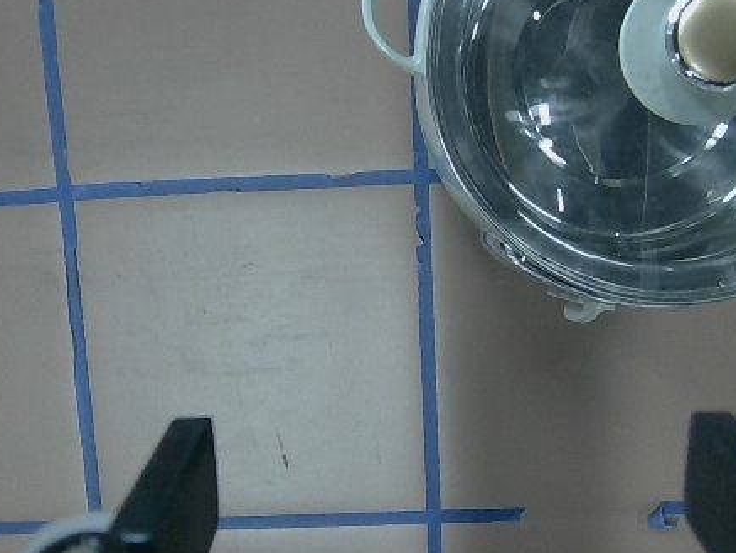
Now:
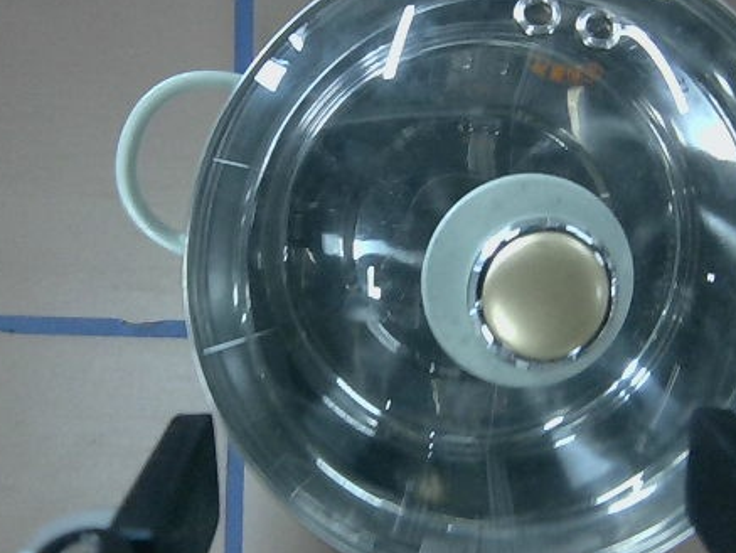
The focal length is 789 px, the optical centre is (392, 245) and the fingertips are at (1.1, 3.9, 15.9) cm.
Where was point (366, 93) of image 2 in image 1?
out of view
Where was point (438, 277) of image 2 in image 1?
[632, 47]
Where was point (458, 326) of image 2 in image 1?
[650, 80]
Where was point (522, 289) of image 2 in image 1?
[710, 30]
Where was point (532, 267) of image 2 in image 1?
[715, 12]
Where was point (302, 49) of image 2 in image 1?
out of view
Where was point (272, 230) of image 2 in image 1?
[482, 43]
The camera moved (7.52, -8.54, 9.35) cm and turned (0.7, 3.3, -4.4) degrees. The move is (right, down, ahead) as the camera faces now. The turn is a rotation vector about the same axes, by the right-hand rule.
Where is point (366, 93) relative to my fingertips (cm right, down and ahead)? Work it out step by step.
Match in image 1: out of view, so can't triangulate
Estimated depth ≈ 31.4 cm
Right of the camera = (x - centre x) × depth / focal length = (366 - 392) × 31.4 / 789 = -1.0 cm
Down from the camera = (y - centre y) × depth / focal length = (93 - 245) × 31.4 / 789 = -6.0 cm
From the fingertips = (right, down, depth) - fingertips = (-1.0, -6.0, 31.4) - (1.1, 3.9, 15.9) = (-2.1, -9.9, 15.5) cm
If I closed now, would that point be between the fingertips? no
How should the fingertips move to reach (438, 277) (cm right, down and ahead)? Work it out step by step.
Match in image 1: (632, 47)
Lens distortion: small
Without the rotation = (632, 47) rotated by (-0.7, -3.3, 4.4) degrees = (596, 77)
Disparity in y = 77 - 277 = -200 px
Pixels from centre = 77 - 245 = -168 px
Depth = (focal length × move down - pixels from centre × move ahead) / disparity = (789 × (-8.54) - (-168) × 9.35) / (-200) = (-6738.06 - (-1570.8)) / (-200) = -5167.26 / (-200) = 25.8 cm
Right of the camera = (x - centre x) × depth / focal length = (438 - 392) × 25.8 / 789 = 1.5 cm
Down from the camera = (y - centre y) × depth / focal length = (277 - 245) × 25.8 / 789 = 1.0 cm
From the fingertips = (right, down, depth) - fingertips = (1.5, 1.0, 25.8) - (1.1, 3.9, 15.9) = (0.4, -2.9, 9.9) cm
If I closed now, would that point be between the fingertips? no
